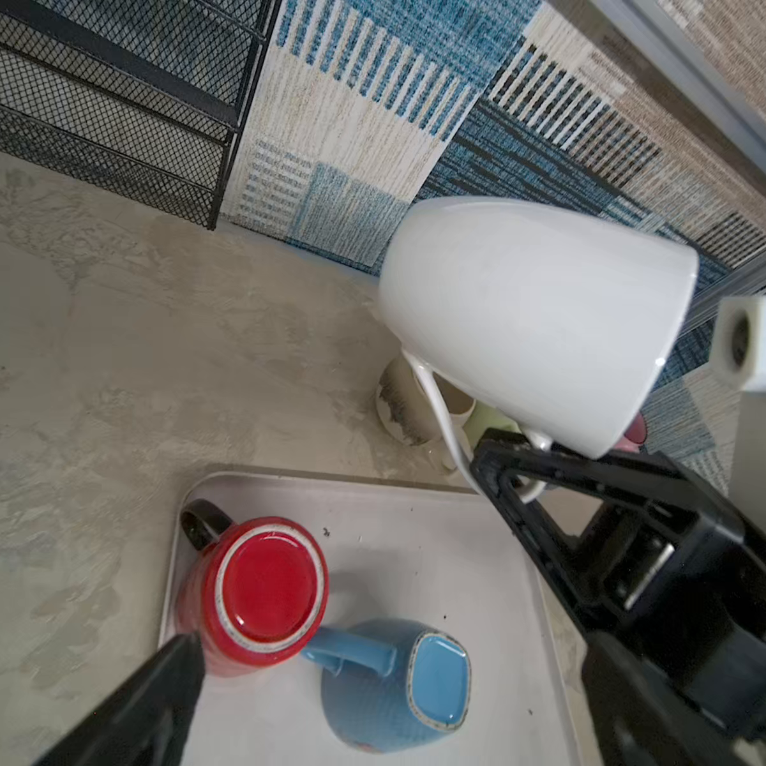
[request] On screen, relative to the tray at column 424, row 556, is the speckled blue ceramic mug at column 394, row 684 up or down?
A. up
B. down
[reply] B.
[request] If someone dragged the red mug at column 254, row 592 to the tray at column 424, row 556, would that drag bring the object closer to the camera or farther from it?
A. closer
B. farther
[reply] B.
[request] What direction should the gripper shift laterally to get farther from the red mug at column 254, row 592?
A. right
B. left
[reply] A.
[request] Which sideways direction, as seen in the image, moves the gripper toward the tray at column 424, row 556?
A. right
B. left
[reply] A.
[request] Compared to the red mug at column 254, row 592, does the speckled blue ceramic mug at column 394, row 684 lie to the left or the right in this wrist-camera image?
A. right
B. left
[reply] A.
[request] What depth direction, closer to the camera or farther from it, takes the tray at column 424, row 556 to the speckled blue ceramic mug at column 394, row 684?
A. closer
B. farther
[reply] A.
